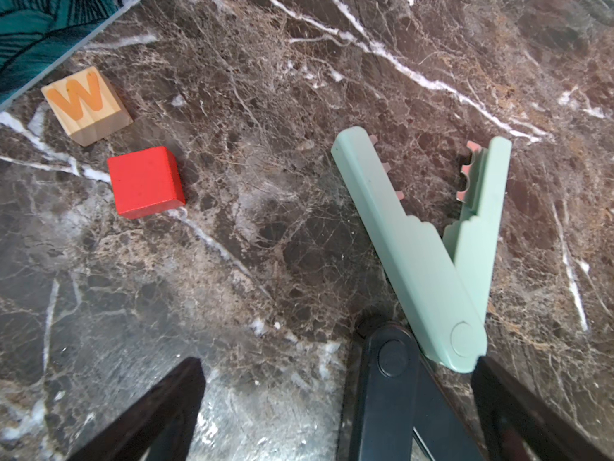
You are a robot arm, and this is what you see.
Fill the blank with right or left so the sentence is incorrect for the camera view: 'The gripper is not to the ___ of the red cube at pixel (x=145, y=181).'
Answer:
right
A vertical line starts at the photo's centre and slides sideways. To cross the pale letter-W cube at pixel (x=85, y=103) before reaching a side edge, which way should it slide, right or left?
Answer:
left
